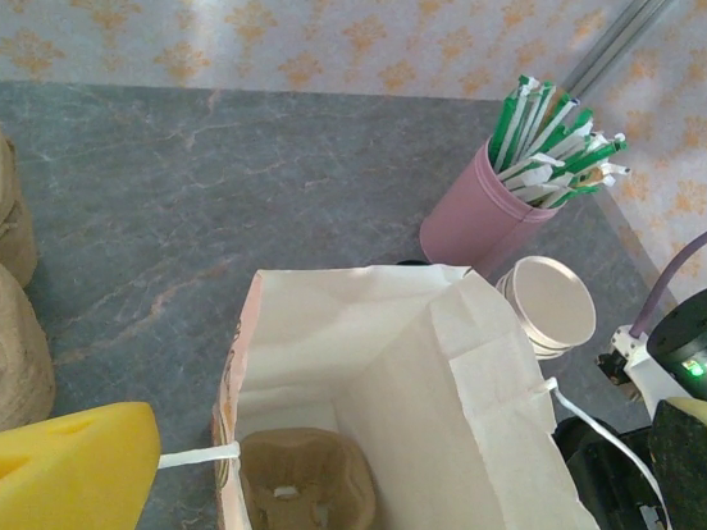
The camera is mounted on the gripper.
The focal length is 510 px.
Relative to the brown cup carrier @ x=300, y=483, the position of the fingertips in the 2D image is higher.
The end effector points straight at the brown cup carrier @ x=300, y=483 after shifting 8 centimetres to the left and 29 centimetres down.
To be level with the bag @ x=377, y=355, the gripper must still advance 22 centimetres.
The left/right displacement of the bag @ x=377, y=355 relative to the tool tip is 2 centimetres to the left.
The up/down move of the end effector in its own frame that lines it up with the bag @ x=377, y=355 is 16 centimetres down.
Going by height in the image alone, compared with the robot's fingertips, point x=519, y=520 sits lower.
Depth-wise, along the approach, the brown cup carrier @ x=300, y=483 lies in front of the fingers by 22 centimetres.
